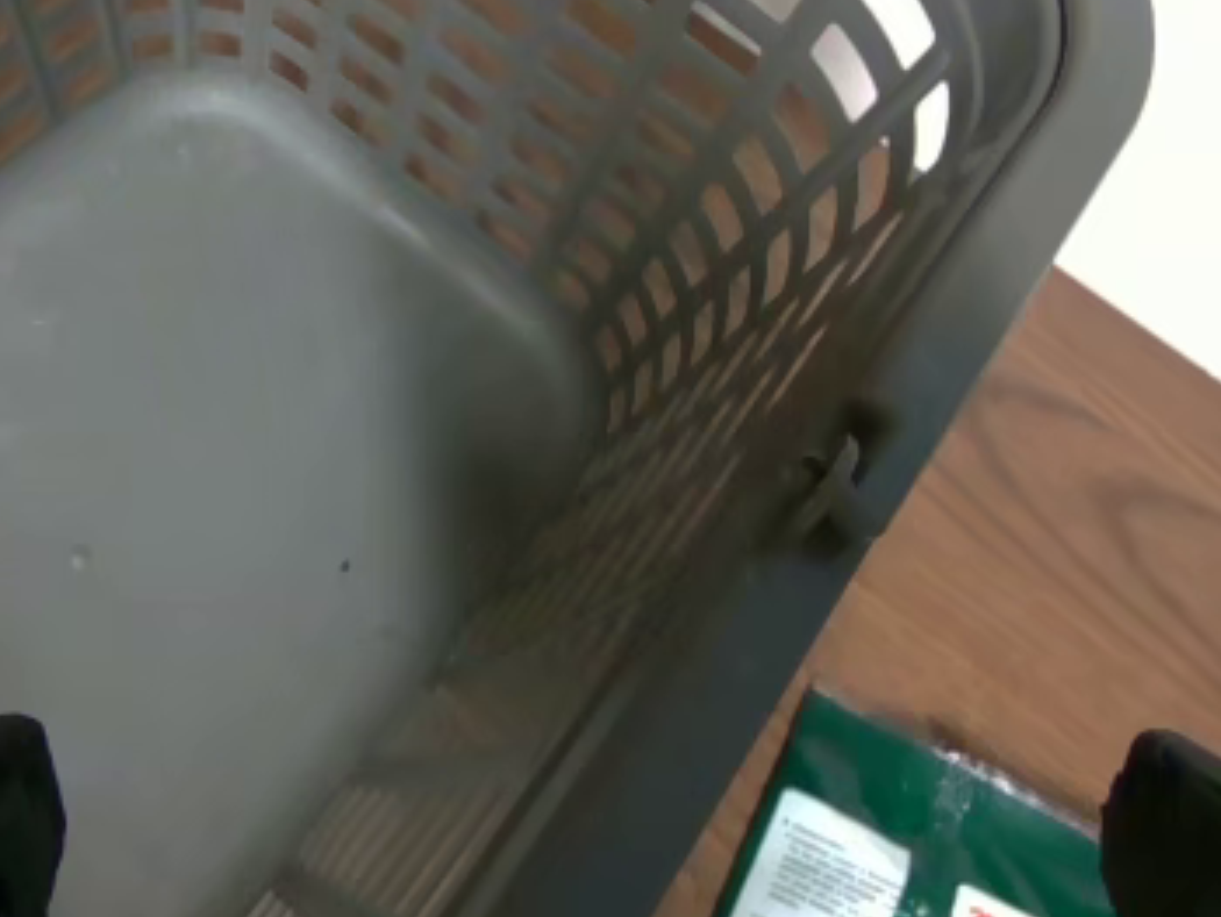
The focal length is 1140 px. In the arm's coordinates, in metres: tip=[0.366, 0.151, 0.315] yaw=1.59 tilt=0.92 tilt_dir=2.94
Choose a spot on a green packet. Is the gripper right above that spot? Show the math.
Green packet: pixel (915, 908)
Spot straight below the gripper: (319, 873)
Gap right in the picture ≈ 0.208 m
Gap up in the picture ≈ -0.009 m
Picture right, in the arm's axes = (cos(yaw), sin(yaw)) = (cos(1.59), sin(1.59)) = (-0.019, 1.000)
Picture up, in the arm's axes = (-sin(yaw), cos(yaw)) = (-1.000, -0.019)
Move = gap right * picture right + gap up * picture up = 0.208 * (-0.019, 1.000) + (-0.009) * (-1.000, -0.019) = (0.005, 0.208) m
New position = tip + move = (0.366, 0.151) + (0.005, 0.208) = (0.371, 0.359) m
Length of the move = sqrt(0.005^2 + 0.208^2) = 0.208 m
Lined up (within 0.02 m)? 0.208 >= 0.02, so no
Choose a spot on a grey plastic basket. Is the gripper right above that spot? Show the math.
Grey plastic basket: pixel (528, 106)
Spot straight below the gripper: (319, 873)
Gap right in the picture ≈ 0.038 m
Gap up in the picture ≈ 0.235 m
Picture right, in the arm's axes = (cos(yaw), sin(yaw)) = (cos(1.59), sin(1.59)) = (-0.019, 1.000)
Picture up, in the arm's axes = (-sin(yaw), cos(yaw)) = (-1.000, -0.019)
Move = gap right * picture right + gap up * picture up = 0.038 * (-0.019, 1.000) + 0.235 * (-1.000, -0.019) = (-0.236, 0.034) m
New position = tip + move = (0.366, 0.151) + (-0.236, 0.034) = (0.130, 0.185) m
Length of the move = sqrt((-0.236)^2 + 0.034^2) = 0.238 m
Lined up (within 0.02 m)? 0.238 >= 0.02, so no
